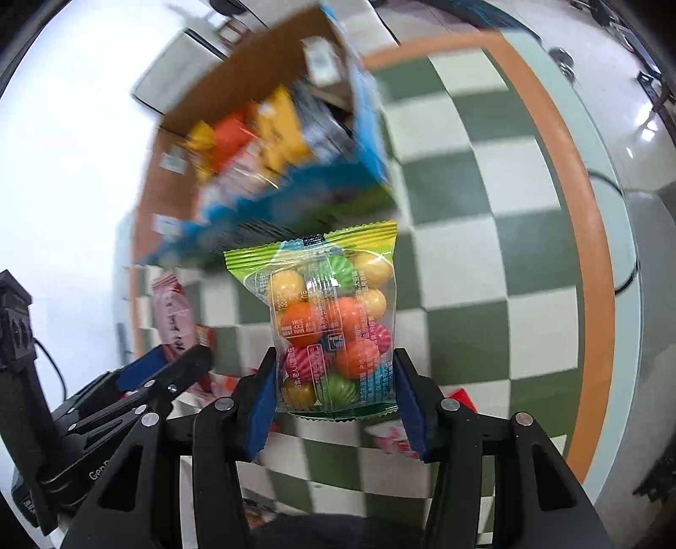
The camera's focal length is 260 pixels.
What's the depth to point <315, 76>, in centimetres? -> 20.5 cm
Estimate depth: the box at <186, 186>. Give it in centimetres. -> 38.4 cm
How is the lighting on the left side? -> Very bright and washed out.
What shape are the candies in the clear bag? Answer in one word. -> Round
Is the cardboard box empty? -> No, the cardboard box has several colorful packets in it.
